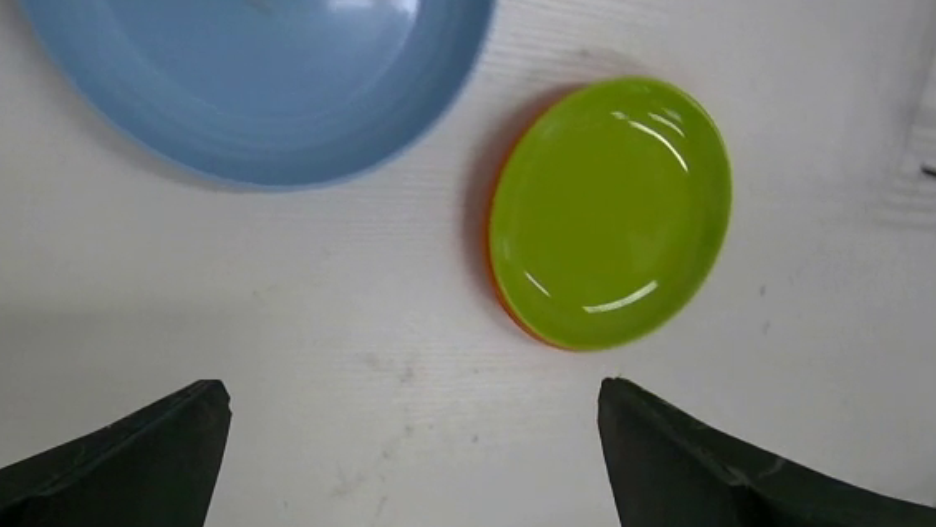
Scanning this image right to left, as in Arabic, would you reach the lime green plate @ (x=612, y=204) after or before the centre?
before
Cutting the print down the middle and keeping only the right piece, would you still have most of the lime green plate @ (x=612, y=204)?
yes
